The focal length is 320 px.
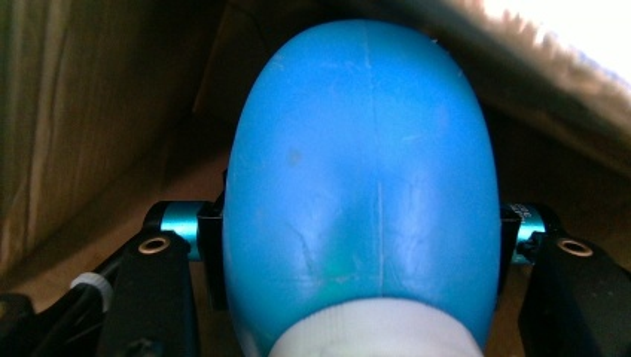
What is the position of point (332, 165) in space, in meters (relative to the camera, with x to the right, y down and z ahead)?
(0.003, -0.003, 0.063)

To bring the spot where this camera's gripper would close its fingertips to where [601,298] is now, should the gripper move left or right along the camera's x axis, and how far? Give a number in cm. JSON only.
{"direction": "right", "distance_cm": 4.3}

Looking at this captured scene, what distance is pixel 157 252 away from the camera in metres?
0.069

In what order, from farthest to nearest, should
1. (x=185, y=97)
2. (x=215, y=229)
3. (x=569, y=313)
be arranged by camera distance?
(x=185, y=97)
(x=215, y=229)
(x=569, y=313)

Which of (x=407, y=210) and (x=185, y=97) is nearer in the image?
(x=407, y=210)

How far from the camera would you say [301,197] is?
0.063 metres

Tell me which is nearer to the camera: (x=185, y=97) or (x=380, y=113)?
(x=380, y=113)

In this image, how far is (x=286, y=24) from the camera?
0.613 ft

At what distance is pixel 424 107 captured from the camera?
6.8 centimetres

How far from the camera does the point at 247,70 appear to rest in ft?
0.651

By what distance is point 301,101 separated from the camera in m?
0.068

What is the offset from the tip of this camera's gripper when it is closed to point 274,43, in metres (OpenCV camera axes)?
(-0.034, -0.088, 0.078)

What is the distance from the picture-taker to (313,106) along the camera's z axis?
0.222ft

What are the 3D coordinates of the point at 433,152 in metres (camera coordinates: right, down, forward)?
(0.024, -0.005, 0.065)

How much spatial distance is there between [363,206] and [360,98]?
0.074 ft

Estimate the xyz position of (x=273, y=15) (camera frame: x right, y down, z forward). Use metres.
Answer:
(-0.025, -0.094, 0.185)

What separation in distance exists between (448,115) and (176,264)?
65mm

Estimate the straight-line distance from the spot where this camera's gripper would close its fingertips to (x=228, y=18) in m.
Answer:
0.137

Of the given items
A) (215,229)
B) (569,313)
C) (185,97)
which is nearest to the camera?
(569,313)

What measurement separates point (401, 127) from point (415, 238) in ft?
0.073

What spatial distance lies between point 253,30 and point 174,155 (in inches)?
3.49

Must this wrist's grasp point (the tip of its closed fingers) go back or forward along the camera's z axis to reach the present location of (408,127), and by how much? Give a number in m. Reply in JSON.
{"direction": "back", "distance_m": 0.048}

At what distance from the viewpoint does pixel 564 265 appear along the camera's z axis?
0.218 feet

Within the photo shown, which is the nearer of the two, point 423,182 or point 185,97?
point 423,182

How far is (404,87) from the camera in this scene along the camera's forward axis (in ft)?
0.226

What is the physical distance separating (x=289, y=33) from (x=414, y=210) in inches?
6.32
